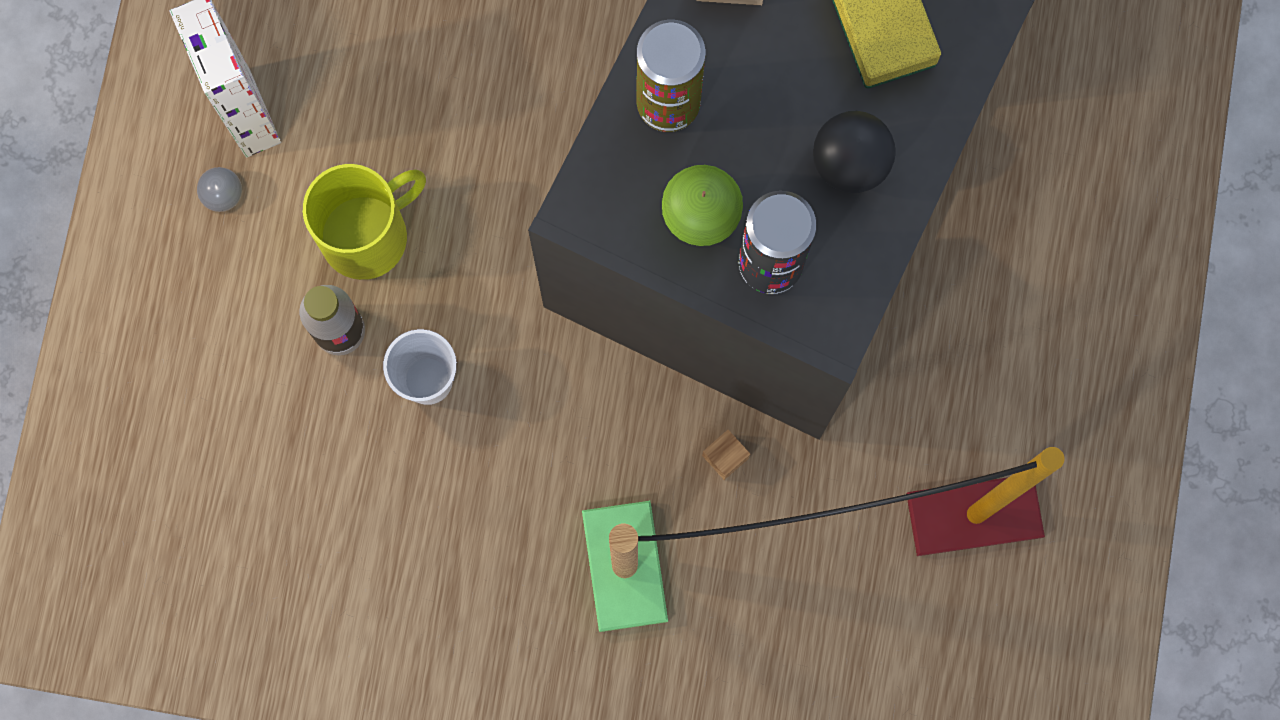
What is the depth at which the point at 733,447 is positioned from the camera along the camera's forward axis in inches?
79.00

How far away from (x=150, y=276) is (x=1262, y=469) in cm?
158.0

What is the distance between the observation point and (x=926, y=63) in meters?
1.771

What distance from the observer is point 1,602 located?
201.0cm

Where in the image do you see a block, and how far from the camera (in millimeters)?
[726,454], 2005 millimeters

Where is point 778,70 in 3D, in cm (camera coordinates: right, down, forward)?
(11.6, -24.2, 179.0)

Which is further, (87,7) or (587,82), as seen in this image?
(87,7)

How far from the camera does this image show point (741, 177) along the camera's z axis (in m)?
1.773

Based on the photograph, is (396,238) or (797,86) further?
(396,238)

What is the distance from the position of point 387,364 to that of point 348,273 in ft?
0.401

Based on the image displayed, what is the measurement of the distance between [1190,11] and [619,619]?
0.822m

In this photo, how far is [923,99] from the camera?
5.859 ft

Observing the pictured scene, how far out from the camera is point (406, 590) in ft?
6.603

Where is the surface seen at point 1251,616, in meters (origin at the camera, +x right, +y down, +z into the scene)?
(0.819, 0.344, 2.875)

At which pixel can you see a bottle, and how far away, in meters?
[332,319], 1.949 meters

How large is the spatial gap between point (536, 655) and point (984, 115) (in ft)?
2.232

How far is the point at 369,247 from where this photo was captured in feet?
6.430

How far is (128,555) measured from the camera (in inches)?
79.45

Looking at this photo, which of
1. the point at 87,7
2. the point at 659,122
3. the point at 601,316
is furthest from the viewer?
the point at 87,7
